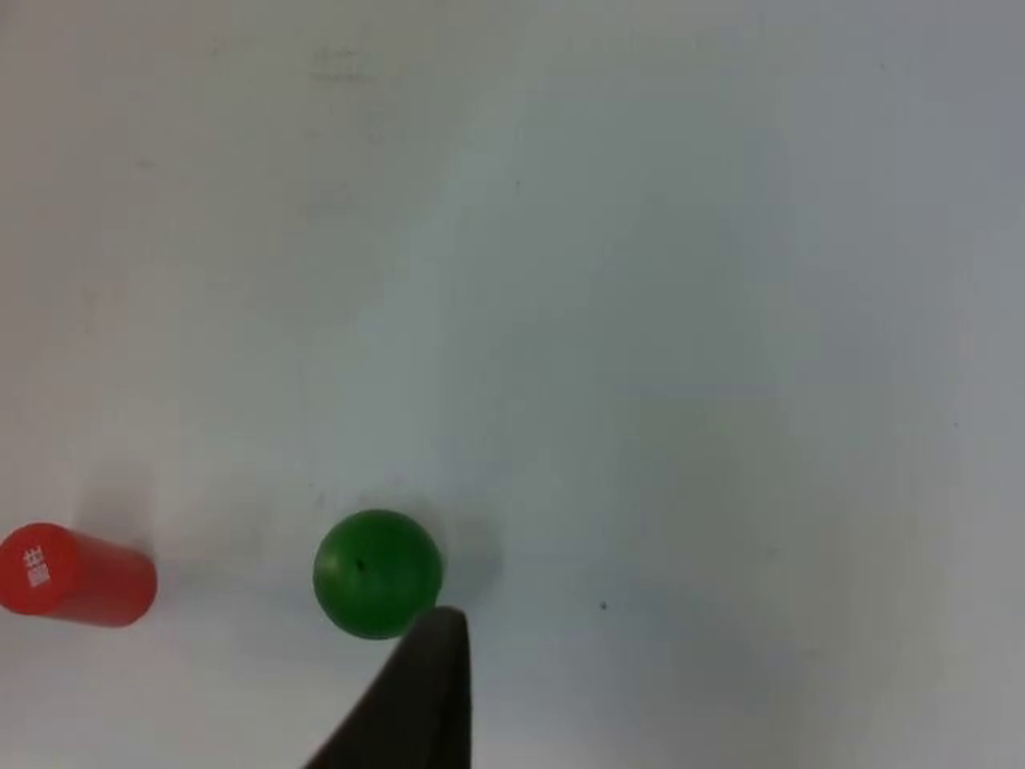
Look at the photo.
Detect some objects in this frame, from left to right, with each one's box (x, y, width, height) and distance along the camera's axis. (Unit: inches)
- red cylinder: [0, 522, 157, 104], 12.0 in
- green ball: [314, 509, 130, 130], 12.5 in

